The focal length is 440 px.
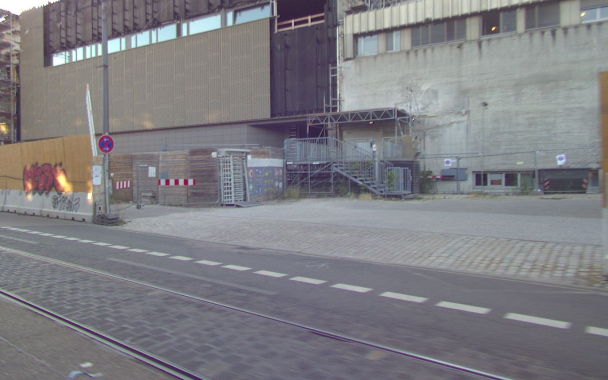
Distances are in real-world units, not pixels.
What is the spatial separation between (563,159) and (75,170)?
20.3m

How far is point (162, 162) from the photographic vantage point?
20445mm

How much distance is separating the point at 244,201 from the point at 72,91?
31298mm

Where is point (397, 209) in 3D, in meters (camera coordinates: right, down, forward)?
(3.36, 0.70, 16.73)

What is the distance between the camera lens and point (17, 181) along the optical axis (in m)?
18.0

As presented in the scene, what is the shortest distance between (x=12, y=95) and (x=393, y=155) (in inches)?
1777

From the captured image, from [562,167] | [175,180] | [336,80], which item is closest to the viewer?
[175,180]

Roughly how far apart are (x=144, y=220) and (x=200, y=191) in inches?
166

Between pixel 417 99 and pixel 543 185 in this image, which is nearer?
pixel 543 185

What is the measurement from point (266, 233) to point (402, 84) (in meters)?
19.7

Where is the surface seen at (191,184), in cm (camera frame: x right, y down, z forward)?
(-475, -22, 1833)

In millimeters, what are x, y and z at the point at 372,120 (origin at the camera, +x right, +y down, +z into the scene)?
(4273, -4286, 28546)

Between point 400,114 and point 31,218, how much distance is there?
20.0 meters

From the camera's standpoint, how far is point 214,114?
3410cm

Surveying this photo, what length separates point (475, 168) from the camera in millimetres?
27011

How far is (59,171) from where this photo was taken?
619 inches

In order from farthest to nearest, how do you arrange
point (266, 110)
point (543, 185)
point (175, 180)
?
point (266, 110)
point (543, 185)
point (175, 180)

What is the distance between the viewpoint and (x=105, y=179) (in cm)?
1459

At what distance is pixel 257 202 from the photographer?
2038cm

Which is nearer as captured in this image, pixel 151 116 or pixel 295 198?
pixel 295 198

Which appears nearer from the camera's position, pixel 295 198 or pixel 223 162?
pixel 223 162

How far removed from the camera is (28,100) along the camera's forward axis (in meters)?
44.6

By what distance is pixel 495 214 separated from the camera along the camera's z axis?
48.3 ft
